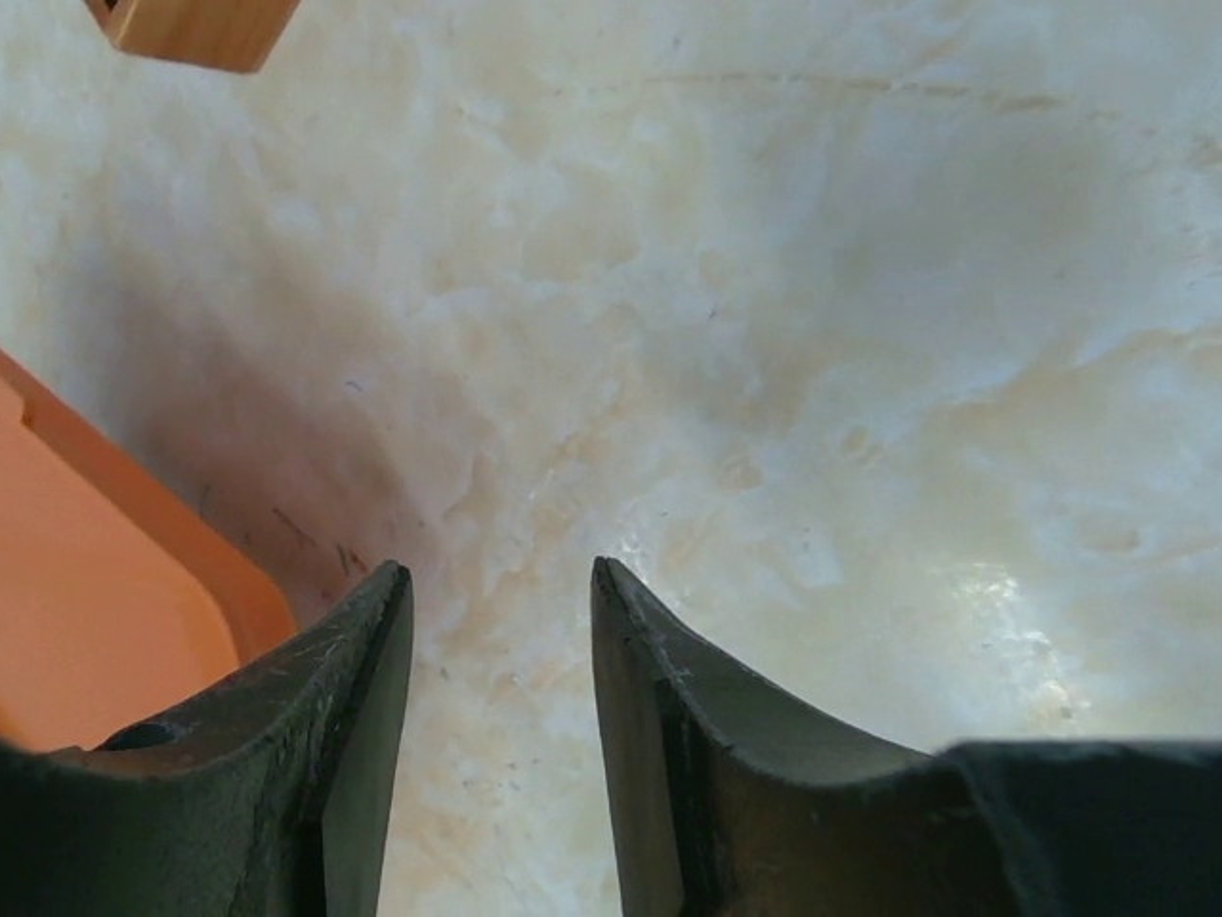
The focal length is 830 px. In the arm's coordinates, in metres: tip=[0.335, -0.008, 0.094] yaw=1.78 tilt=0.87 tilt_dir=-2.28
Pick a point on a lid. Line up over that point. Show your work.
Lid: pixel (0, 554)
Going straight down, the gripper lands at: (687, 489)
Error right in the picture ≈ -0.195 m
Error up in the picture ≈ -0.034 m
Picture right, in the arm's axes = (cos(yaw), sin(yaw)) = (cos(1.78), sin(1.78)) = (-0.208, 0.978)
Picture up, in the arm's axes = (-sin(yaw), cos(yaw)) = (-0.978, -0.208)
Move = error right × picture right + error up × picture up = -0.195 × (-0.208, 0.978) + (-0.034) × (-0.978, -0.208) = (0.074, -0.184) m
New position = tip + move = (0.335, -0.008) + (0.074, -0.184) = (0.409, -0.192) m
Distance to move = √(0.074² + (-0.184)²) = 0.198 m
Lined up to begin with (within 0.02 m)? 0.198 ≥ 0.02, so no
